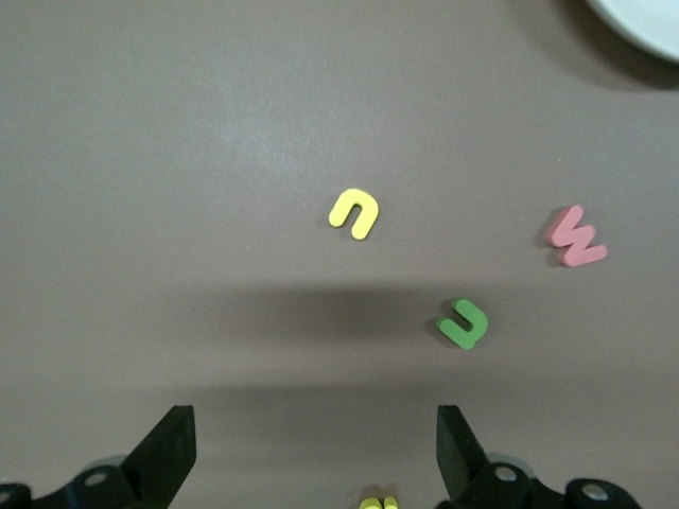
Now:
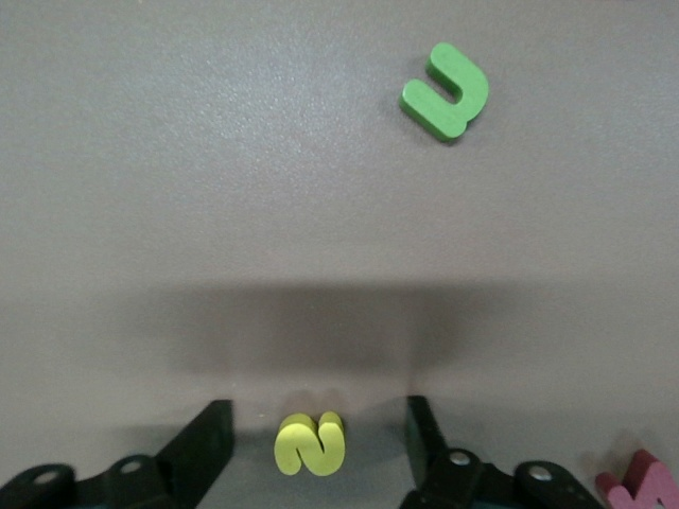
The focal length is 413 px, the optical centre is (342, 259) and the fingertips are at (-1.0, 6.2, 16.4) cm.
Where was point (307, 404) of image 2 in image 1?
[375, 492]
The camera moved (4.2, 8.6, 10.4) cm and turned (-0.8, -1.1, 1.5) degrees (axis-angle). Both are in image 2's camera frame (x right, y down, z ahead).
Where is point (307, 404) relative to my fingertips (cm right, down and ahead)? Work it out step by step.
Same point in image 1: (375, 492)
Lens distortion: small
Corrected for the turn = (375, 492) rotated by (0.8, 1.1, -1.5) degrees = (389, 484)
Shift in x = 389 - 307 = 82 px
Pixels from centre = 389 - 342 = 47 px
Depth = (focal length * move right - pixels from centre * move ahead) / shift = (413 * 4.2 - 47 * 10.4) / 82 = (1734.6 - 488.8) / 82 = 1245.8 / 82 = 15.2 cm
Right of the camera = (x - centre x) * depth / focal length = (307 - 342) * 15.2 / 413 = -1.3 cm
Down from the camera = (y - centre y) * depth / focal length = (404 - 259) * 15.2 / 413 = 5.3 cm
From the fingertips = (right, down, depth) - fingertips = (-1.3, 5.3, 15.2) - (-1.0, 6.2, 16.4) = (-0.3, -0.9, -1.2) cm
Between the fingers? yes
